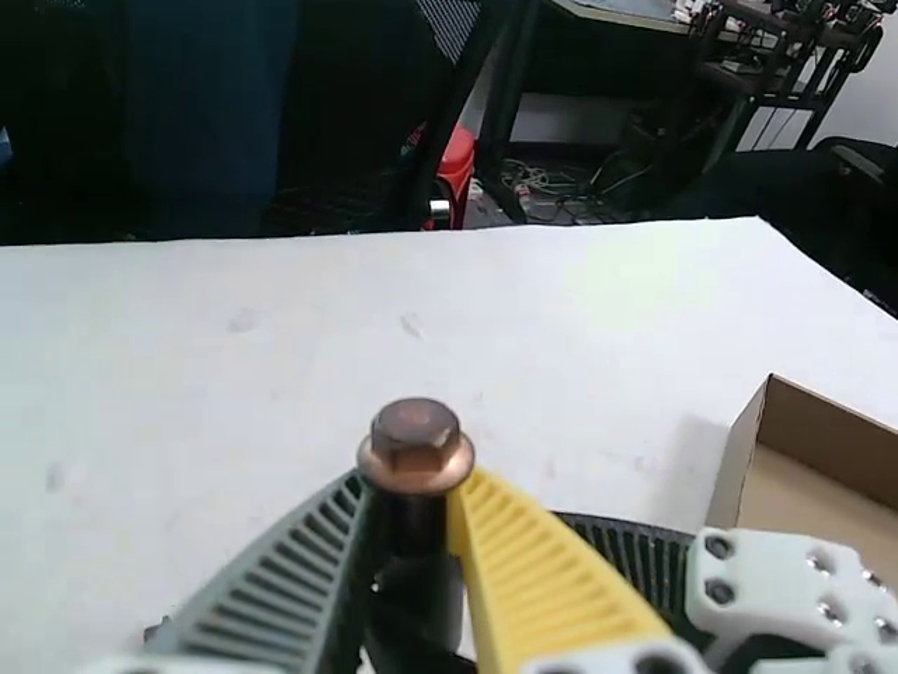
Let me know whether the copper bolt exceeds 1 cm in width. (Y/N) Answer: Y.
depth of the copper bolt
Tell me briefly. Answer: From the viewpoint of this photo, the copper bolt is 11.2 cm away.
